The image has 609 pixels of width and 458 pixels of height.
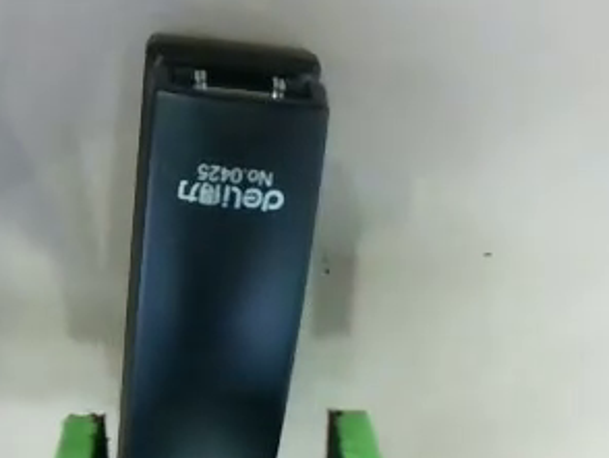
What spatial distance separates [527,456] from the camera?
0.199 m

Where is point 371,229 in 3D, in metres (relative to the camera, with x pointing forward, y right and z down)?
(0.162, 0.015, 0.000)

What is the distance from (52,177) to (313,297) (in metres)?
0.063

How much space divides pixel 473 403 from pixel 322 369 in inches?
1.70

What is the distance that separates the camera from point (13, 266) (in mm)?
155

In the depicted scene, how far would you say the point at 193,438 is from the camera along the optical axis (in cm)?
12.8

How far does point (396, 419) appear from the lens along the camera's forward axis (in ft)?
0.612

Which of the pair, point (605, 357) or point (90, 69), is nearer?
point (90, 69)

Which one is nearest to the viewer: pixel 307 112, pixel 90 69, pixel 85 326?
pixel 307 112

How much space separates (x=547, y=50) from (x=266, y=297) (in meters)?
0.080

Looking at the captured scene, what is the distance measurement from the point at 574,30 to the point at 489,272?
0.192 feet

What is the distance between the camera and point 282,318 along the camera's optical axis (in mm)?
126

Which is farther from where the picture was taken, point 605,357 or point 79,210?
point 605,357

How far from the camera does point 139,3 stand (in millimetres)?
135

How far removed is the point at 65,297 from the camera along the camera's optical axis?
0.160 meters

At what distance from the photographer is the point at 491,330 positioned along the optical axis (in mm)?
178

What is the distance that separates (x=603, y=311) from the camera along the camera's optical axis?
181 mm

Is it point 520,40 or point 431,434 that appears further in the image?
point 431,434

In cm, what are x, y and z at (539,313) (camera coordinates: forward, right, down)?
(17.8, 5.9, 2.0)

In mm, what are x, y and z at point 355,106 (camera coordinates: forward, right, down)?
(149, 11, -25)

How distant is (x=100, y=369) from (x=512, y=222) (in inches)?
4.03

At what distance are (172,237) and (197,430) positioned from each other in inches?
1.41

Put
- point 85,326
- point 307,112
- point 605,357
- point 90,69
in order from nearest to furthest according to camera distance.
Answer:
1. point 307,112
2. point 90,69
3. point 85,326
4. point 605,357
